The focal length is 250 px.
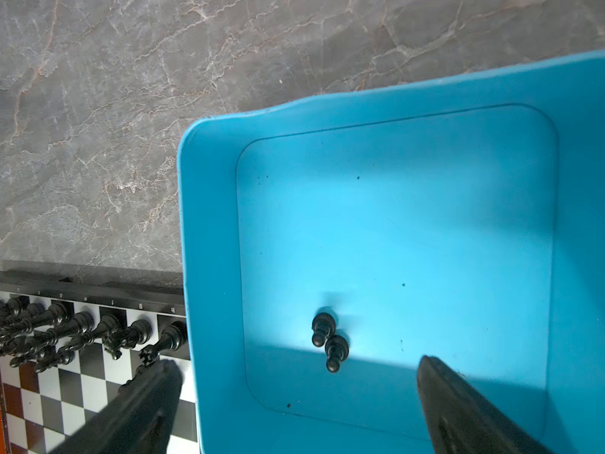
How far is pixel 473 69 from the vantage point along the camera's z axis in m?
0.140

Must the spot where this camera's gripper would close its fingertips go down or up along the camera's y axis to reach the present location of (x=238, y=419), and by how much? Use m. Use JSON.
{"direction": "down", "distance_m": 0.069}

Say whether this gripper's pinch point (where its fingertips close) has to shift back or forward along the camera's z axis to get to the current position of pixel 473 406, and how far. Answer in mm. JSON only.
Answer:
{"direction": "back", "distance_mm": 26}

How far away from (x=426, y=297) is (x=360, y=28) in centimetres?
15.6

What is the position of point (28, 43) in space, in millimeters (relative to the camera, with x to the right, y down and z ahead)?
(-259, -163, 233)

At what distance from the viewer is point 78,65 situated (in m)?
0.219

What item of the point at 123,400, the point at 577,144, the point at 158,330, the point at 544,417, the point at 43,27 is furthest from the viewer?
the point at 43,27

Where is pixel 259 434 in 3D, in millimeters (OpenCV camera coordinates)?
(-28, 128, 167)

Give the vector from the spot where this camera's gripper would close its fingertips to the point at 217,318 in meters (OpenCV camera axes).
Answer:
(-0.050, 0.003, 0.062)

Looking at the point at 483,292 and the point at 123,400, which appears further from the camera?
the point at 483,292

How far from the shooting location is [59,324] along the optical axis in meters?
0.223

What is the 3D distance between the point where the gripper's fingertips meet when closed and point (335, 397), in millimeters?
102

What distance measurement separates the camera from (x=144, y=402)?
73mm

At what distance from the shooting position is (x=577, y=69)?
85mm

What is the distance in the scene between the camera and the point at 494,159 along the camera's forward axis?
0.137 meters

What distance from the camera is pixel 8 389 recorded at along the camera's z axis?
0.872 ft

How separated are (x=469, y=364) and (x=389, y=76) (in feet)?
0.541

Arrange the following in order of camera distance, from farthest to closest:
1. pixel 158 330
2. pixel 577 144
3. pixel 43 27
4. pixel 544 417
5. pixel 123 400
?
1. pixel 43 27
2. pixel 158 330
3. pixel 544 417
4. pixel 577 144
5. pixel 123 400

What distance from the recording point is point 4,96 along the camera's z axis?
0.250m

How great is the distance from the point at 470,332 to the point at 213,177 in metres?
0.174

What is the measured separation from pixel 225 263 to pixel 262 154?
0.241 ft

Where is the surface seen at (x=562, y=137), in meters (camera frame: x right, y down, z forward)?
(0.126, -0.041, 0.125)

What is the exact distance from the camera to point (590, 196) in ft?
0.359

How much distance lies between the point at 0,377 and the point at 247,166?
35.8 centimetres

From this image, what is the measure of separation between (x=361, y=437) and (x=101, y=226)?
0.263 meters

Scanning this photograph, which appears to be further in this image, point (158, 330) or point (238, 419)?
point (158, 330)
